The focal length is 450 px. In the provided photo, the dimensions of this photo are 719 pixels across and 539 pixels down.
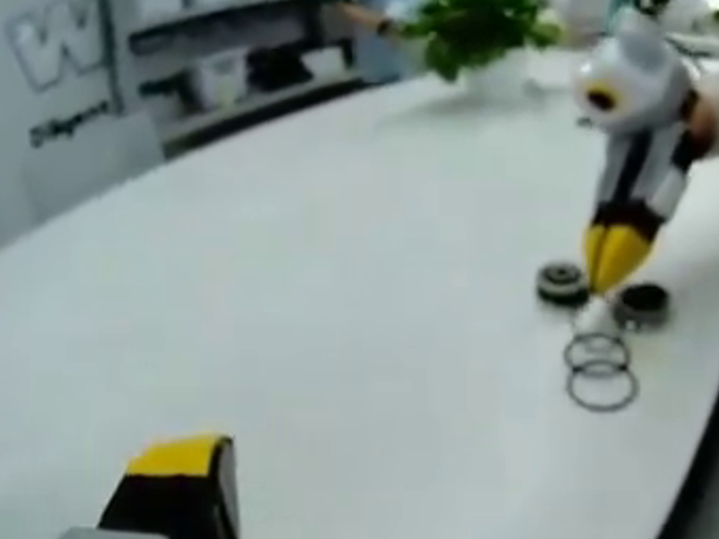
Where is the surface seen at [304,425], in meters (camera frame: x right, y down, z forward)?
(-0.039, 0.099, 0.279)

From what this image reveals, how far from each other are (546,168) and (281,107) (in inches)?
98.47

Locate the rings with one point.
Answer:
[599, 368]

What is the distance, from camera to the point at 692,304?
272 mm

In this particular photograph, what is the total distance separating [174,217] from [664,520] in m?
0.725

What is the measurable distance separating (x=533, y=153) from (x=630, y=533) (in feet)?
1.827

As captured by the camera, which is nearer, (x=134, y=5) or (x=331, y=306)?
(x=331, y=306)

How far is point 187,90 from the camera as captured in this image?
7.939ft

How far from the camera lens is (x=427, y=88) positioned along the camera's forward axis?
4.207 ft

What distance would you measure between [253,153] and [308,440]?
78.5 centimetres

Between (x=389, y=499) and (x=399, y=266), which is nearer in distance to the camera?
(x=389, y=499)

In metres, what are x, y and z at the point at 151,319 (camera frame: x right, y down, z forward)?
(-0.220, 0.054, 0.435)

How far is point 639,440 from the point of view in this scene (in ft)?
0.659

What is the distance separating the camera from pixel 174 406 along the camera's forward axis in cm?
31.9

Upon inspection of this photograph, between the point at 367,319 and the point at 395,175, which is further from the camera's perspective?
the point at 395,175

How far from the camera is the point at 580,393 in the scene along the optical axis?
9.59 inches

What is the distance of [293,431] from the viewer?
0.908 ft

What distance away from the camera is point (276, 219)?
586 millimetres
